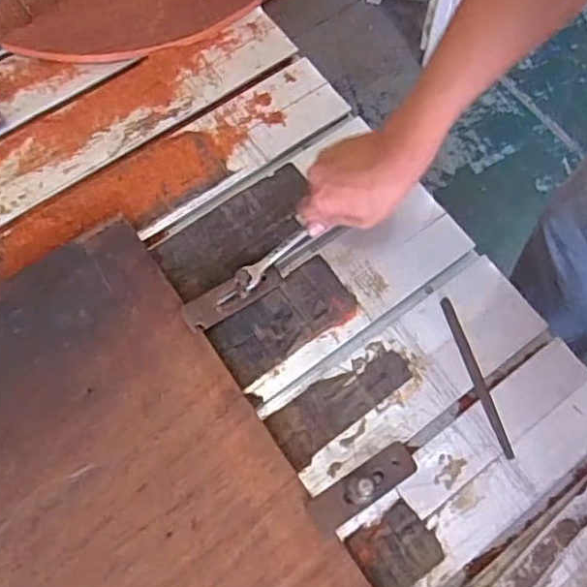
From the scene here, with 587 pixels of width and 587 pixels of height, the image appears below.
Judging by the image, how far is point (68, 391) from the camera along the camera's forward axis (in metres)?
0.584

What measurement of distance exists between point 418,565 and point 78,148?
512 mm

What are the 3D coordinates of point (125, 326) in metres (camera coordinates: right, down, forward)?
(-0.153, 0.028, 0.603)

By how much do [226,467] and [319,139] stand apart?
1.122ft

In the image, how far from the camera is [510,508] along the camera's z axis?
0.566 m

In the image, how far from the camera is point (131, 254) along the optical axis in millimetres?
627

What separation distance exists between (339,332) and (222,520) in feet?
0.615

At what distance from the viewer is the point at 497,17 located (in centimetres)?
49.2

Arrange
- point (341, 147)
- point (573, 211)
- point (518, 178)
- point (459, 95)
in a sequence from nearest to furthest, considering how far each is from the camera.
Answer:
point (459, 95)
point (341, 147)
point (573, 211)
point (518, 178)

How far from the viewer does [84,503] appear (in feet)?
1.828

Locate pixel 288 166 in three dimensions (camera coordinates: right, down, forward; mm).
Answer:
(-5, -135, 664)

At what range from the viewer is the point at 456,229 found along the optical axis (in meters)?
0.645

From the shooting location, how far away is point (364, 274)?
631 millimetres

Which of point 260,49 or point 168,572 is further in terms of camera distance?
point 260,49

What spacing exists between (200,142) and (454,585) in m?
0.473

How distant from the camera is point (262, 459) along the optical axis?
1.867ft

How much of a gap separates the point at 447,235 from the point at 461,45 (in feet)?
0.652

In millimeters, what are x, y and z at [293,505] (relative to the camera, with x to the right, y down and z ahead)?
(0, 170, 558)

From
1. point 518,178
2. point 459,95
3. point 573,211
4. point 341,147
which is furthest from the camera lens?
point 518,178

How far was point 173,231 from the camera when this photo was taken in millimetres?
652

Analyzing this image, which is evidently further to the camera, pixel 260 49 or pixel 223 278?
pixel 260 49

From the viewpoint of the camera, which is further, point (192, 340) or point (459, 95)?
point (192, 340)

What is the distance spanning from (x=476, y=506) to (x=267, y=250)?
29.1cm
